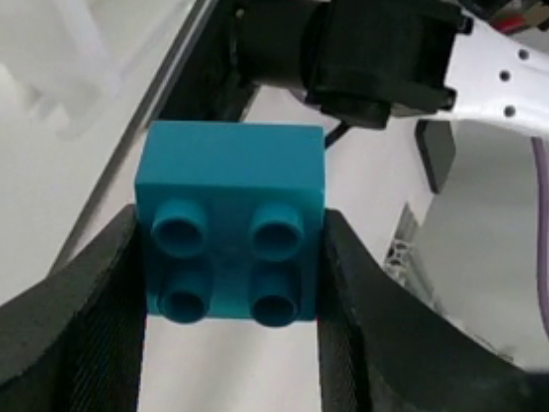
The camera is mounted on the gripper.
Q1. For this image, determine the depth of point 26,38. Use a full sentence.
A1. The depth at point 26,38 is 33.2 centimetres.

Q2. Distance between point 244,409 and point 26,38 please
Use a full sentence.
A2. The direct distance between point 244,409 and point 26,38 works out to 45.2 centimetres.

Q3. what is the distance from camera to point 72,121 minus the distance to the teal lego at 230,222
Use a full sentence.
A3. The range offset of point 72,121 beyond the teal lego at 230,222 is 24.3 centimetres.

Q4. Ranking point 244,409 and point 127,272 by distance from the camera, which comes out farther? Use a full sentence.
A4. From the camera's viewpoint, the farther of point 244,409 and point 127,272 is point 244,409.

